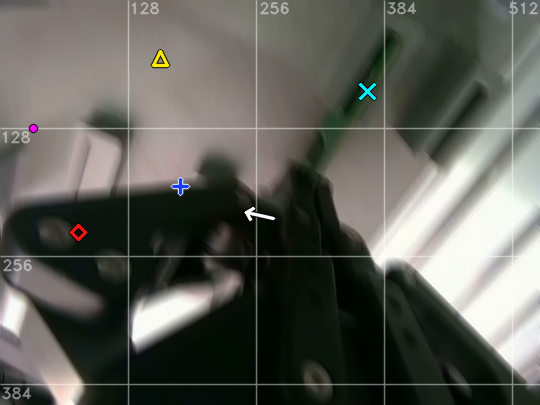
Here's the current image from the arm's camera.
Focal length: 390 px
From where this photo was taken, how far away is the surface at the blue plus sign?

Approx. 10.7 centimeters

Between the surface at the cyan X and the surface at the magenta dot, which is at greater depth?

The surface at the magenta dot

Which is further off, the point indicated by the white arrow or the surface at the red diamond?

The point indicated by the white arrow

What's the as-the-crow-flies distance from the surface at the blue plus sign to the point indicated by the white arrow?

Approx. 2.0 centimeters

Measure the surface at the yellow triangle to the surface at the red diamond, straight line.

Approx. 9.3 centimeters

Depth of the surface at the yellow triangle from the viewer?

Approx. 14.8 centimeters

